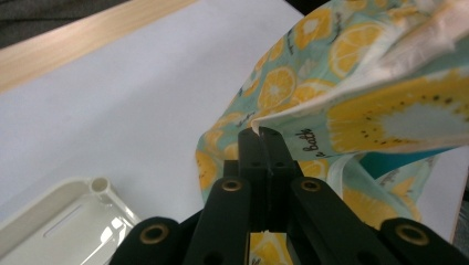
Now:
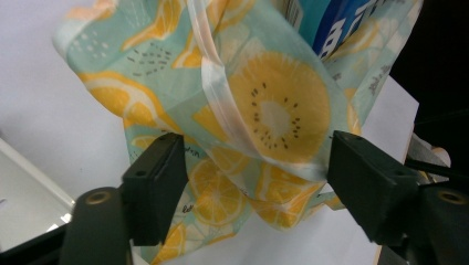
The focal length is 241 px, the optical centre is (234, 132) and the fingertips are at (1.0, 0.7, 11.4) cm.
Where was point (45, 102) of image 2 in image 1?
[144, 166]
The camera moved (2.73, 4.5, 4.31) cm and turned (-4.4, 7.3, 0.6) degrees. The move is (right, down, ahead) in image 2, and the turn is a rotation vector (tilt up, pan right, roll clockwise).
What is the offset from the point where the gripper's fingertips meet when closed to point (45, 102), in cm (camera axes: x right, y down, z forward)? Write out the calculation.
Same point in image 1: (144, 166)
Lens distortion: small
With the camera's turn undone = (144, 166) rotated by (4.4, -7.3, -0.6) degrees = (108, 150)
Shift in x = 108 - 45 = 63 px
Pixels from centre = 108 - 234 = -126 px
Depth = (focal length × move right - pixels from centre × move ahead) / shift = (241 × 2.73 - (-126) × 4.31) / 63 = (657.93 - (-543.06)) / 63 = 1200.99 / 63 = 19.1 cm
Right of the camera ≈ -15.2 cm
Down from the camera ≈ -2.4 cm
Offset = (right, down, depth) - fingertips = (-15.2, -2.4, 19.1) - (1.0, 0.7, 11.4) = (-16.2, -3.1, 7.7) cm
Between the fingers? no
